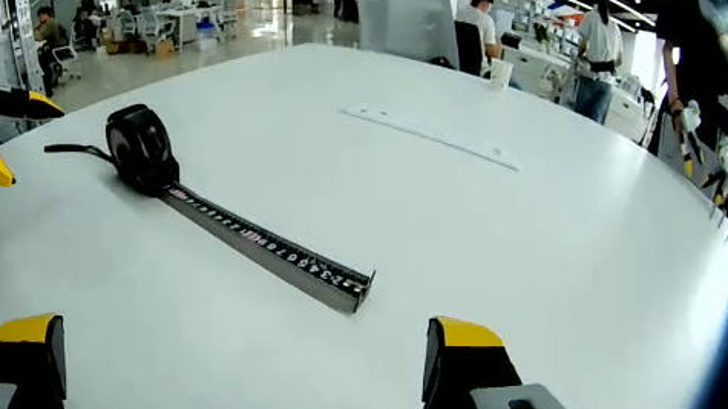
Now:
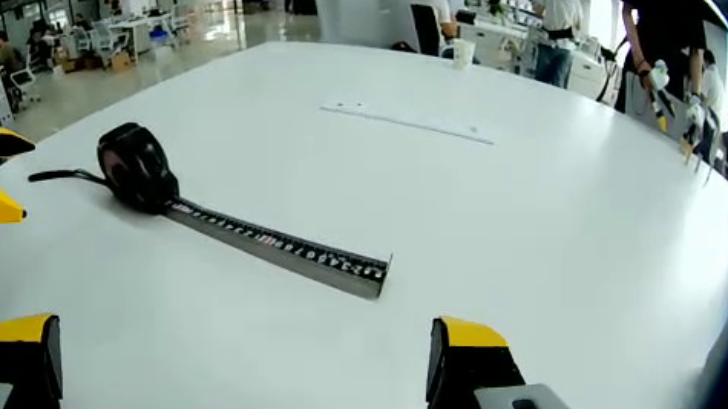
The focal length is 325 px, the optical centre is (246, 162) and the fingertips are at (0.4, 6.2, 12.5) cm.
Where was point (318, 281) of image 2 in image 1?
[295, 285]
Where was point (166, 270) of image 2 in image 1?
[157, 255]
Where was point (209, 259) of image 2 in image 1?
[197, 249]
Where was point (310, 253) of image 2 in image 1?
[292, 256]
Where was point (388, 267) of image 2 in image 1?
[370, 282]
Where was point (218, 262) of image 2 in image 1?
[205, 253]
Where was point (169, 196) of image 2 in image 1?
[168, 181]
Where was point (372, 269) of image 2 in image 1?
[352, 282]
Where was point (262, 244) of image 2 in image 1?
[247, 240]
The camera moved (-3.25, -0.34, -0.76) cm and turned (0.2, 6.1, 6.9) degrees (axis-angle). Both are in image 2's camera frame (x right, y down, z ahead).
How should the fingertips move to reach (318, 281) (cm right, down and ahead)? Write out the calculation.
Match in image 1: (295, 285)
Lens distortion: small
Corrected for the turn = (295, 285) rotated by (-0.2, -6.1, -6.9) degrees = (274, 280)
Parallax in x = 274 - 318 = -44 px
Pixels from centre = 274 - 246 = 28 px
Depth = (focal length · move right - pixels from centre · move ahead) / parallax = (325 · (-3.25) - 28 · (-0.76)) / (-44) = (-1056.25 - (-21.28)) / (-44) = -1034.97 / (-44) = 23.5 cm
Right of the camera ≈ 5.6 cm
Down from the camera ≈ 9.2 cm
Offset = (right, down, depth) - fingertips = (5.6, 9.2, 23.5) - (0.4, 6.2, 12.5) = (5.2, 3.0, 11.0) cm
If I closed now, would that point be between the fingertips? no
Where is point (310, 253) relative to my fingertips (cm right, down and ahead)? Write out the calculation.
Match in image 1: (292, 256)
Lens distortion: small
Corrected for the turn = (292, 256) rotated by (-0.2, -6.1, -6.9) degrees = (268, 252)
Parallax in x = 268 - 310 = -42 px
Pixels from centre = 268 - 246 = 22 px
Depth = (focal length · move right - pixels from centre · move ahead) / parallax = (325 · (-3.25) - 22 · (-0.76)) / (-42) = (-1056.25 - (-16.72)) / (-42) = -1039.53 / (-42) = 24.8 cm
Right of the camera ≈ 5.1 cm
Down from the camera ≈ 7.2 cm
Offset = (right, down, depth) - fingertips = (5.1, 7.2, 24.8) - (0.4, 6.2, 12.5) = (4.7, 1.0, 12.3) cm
If I closed now, would that point be between the fingertips? no
